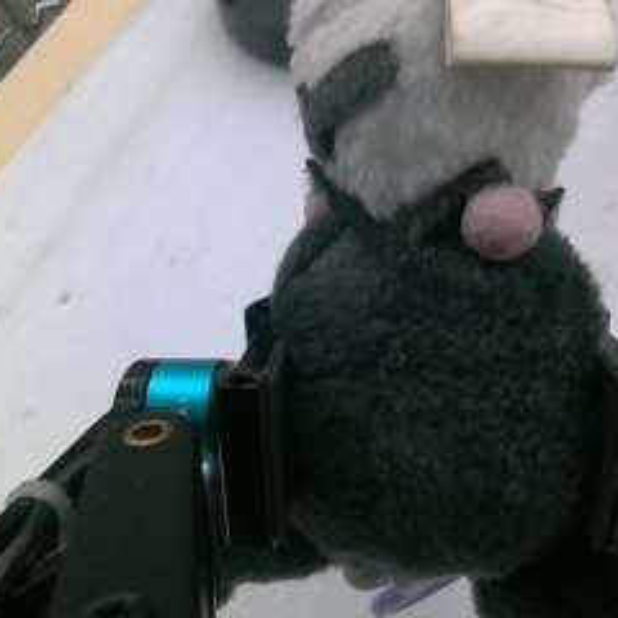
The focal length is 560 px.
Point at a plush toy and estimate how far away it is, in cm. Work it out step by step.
Position in the image: (439, 310)
Endpoints: (450, 68), (450, 578)
Apparent size = 578 - 68 = 510 px
Physical size ~ 6.9 cm
Depth = focal length * physical size / apparent size = 560 * 6.9 / 510 = 7.6 cm
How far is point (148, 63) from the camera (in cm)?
34.5
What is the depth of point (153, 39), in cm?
35.3
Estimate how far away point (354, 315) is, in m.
0.076
